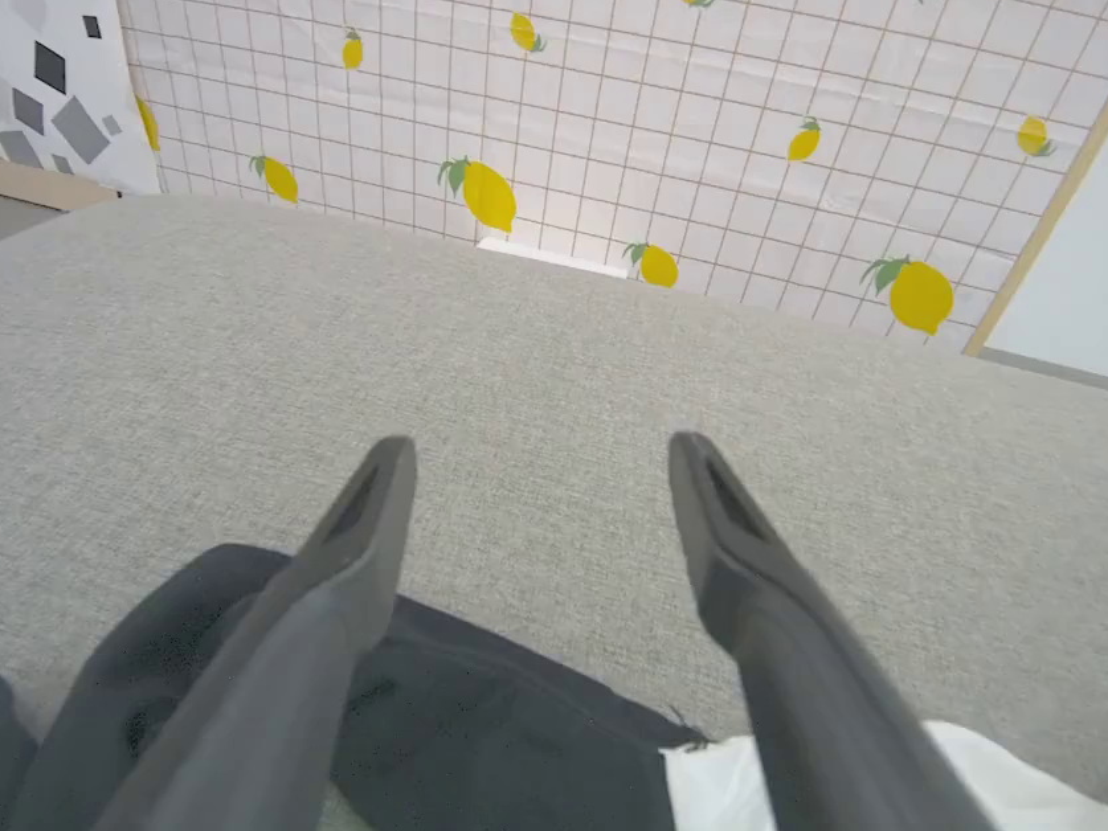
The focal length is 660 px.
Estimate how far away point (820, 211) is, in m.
0.78
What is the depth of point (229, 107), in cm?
93.0
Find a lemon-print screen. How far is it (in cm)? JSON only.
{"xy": [600, 87], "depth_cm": 77.7}
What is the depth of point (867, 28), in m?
0.67
